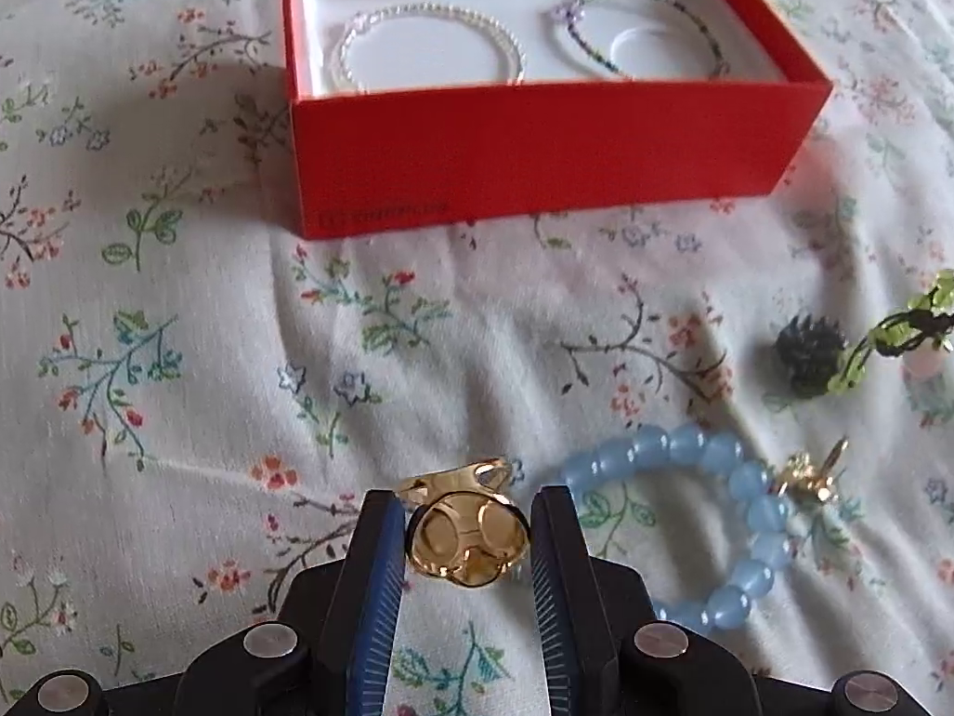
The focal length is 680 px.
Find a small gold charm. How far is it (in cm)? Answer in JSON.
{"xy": [466, 533], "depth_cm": 12.1}
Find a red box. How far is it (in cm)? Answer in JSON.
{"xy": [389, 159], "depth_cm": 19.1}
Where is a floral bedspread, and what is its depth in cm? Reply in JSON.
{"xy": [58, 403], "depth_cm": 16.9}
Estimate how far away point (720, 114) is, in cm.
20.4
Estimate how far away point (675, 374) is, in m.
0.201
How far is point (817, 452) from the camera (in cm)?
19.4
